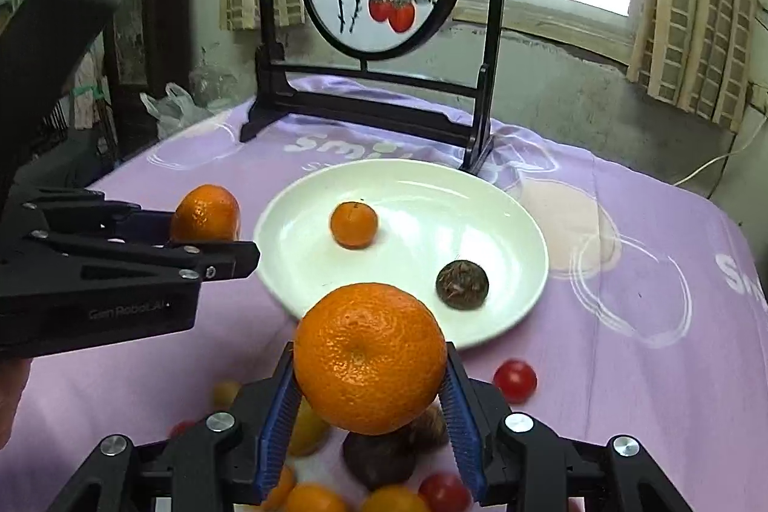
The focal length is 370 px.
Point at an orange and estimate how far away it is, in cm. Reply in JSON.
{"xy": [370, 348], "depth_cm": 9.5}
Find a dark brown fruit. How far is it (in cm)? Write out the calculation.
Location: (461, 280)
Endpoints: (436, 285), (488, 285)
Size in the image = 488 - 436 = 52 px
True size ≈ 4.2 cm
Depth = focal length * true size / size in the image = 370 * 4.2 / 52 = 29.9 cm
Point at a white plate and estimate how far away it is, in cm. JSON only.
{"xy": [441, 215], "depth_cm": 37.8}
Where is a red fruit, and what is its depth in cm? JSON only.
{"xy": [515, 376], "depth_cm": 22.4}
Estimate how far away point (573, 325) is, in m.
0.274
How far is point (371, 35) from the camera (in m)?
0.419
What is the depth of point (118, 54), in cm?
128.3
